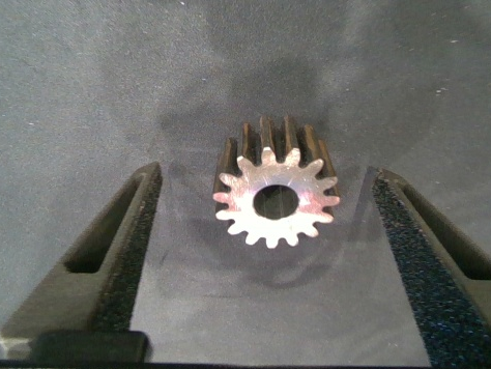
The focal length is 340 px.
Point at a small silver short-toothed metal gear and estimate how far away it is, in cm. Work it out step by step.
Location: (282, 166)
Opposite edges: (214, 188), (335, 175)
Size in the image = √((335 - 214)² + (188 - 175)²) = 122 px
Actual size ≈ 4.0 cm
Distance = focal length · actual size / size in the image = 340 · 4.0 / 122 = 11.1 cm
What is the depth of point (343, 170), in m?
0.135
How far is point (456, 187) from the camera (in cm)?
13.9
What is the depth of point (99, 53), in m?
0.110
